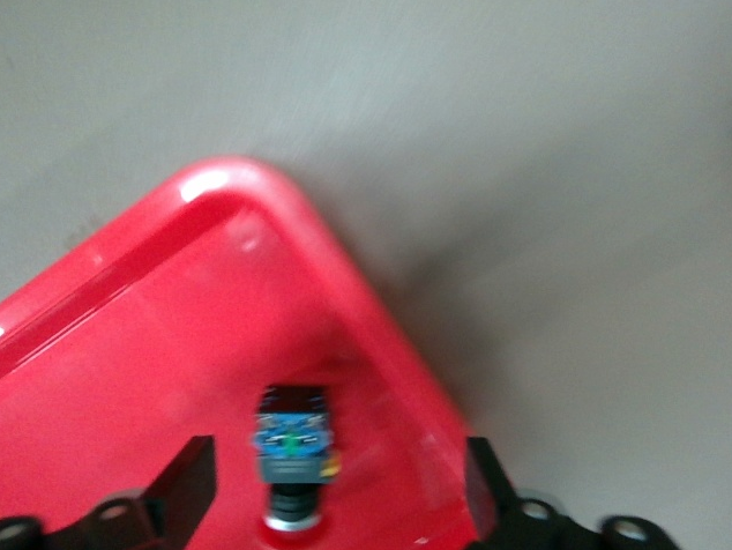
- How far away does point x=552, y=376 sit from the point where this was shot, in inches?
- 9.5 in.
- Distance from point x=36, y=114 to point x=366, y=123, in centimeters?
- 14.7 cm.
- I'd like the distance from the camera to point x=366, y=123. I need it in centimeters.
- 20.5 cm.
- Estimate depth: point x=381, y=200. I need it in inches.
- 8.4 in.
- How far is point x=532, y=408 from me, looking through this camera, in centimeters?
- 24.5 cm.
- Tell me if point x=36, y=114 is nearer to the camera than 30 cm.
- Yes.
